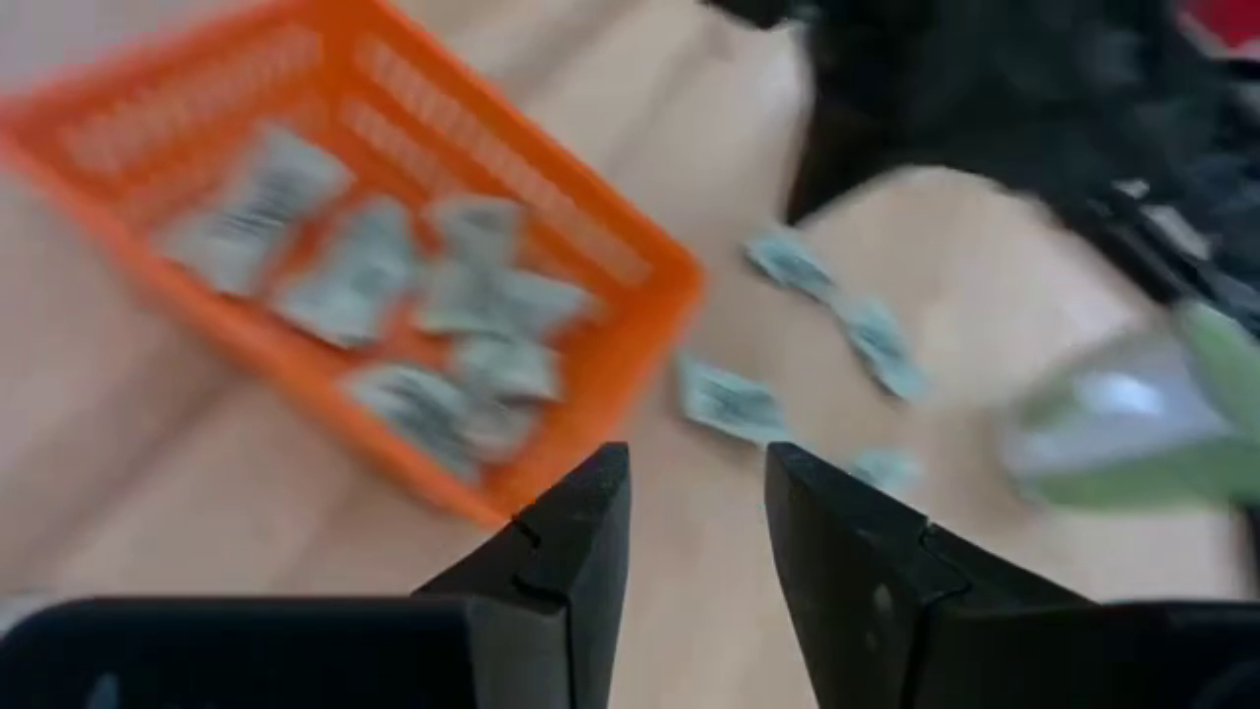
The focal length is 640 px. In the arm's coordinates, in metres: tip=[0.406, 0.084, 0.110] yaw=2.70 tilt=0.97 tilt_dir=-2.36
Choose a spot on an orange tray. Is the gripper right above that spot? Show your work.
Orange tray: at (128, 136)
Spot straight below the gripper: (502, 586)
Gap right in the picture ≈ -0.122 m
Gap up in the picture ≈ 0.093 m
Picture right, in the arm's axes = (cos(yaw), sin(yaw)) = (cos(2.70), sin(2.70)) = (-0.904, 0.427)
Picture up, in the arm's axes = (-sin(yaw), cos(yaw)) = (-0.427, -0.904)
Move = gap right × picture right + gap up × picture up = -0.122 × (-0.904, 0.427) + 0.093 × (-0.427, -0.904) = (0.071, -0.136) m
Target = tip + move = (0.406, 0.084) + (0.071, -0.136) = (0.477, -0.052) m
Distance to move = √(0.071² + (-0.136)²) = 0.153 m
Lined up (within 0.02 m)? 0.153 ≥ 0.02, so no
